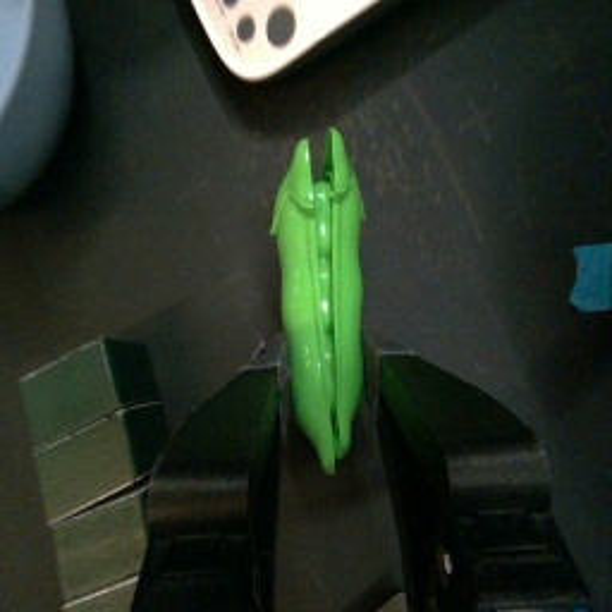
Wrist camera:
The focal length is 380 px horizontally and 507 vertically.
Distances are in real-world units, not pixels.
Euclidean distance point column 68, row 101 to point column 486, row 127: 19.5 cm
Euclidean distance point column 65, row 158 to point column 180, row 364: 9.7 cm
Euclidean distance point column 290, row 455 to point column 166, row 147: 12.6 cm
